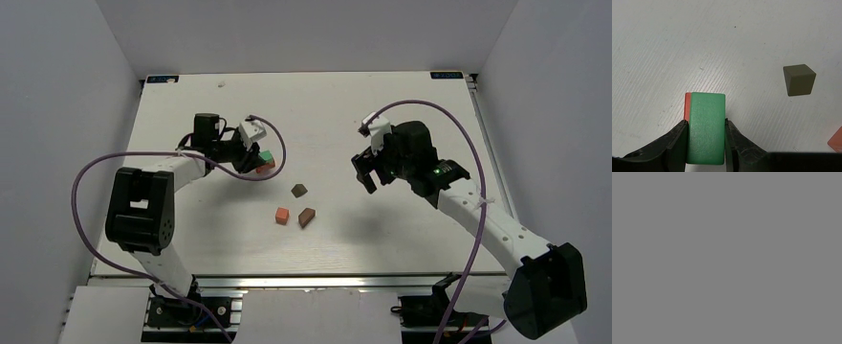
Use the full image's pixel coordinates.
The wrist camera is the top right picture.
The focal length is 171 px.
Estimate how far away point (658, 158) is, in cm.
6.8
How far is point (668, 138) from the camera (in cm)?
10.0
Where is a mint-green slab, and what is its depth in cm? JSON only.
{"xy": [705, 110], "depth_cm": 13.9}
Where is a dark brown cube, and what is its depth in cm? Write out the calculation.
Position in the image: (799, 79)
Opposite edges: (798, 65), (802, 95)
Size in pixels = √((802 − 798)² + (95 − 65)²) = 30 px
Physical size ≈ 3.8 cm
Distance from the camera = focal length × physical size ÷ size in pixels = 171 × 3.8 ÷ 30 = 21.7 cm
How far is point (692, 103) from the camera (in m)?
0.141
